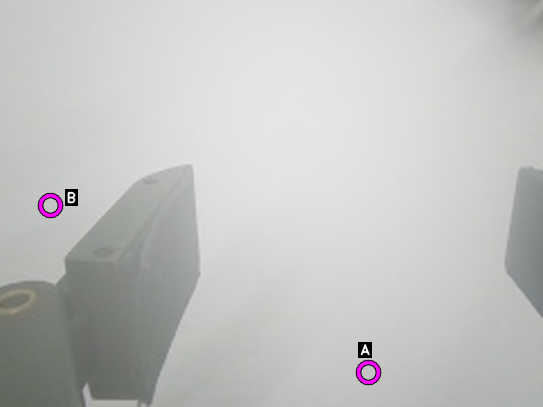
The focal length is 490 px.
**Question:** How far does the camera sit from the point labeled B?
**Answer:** 16.0 cm.

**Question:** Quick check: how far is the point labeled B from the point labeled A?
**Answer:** That's roughly 11.4 cm.

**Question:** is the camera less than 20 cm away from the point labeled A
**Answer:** Yes

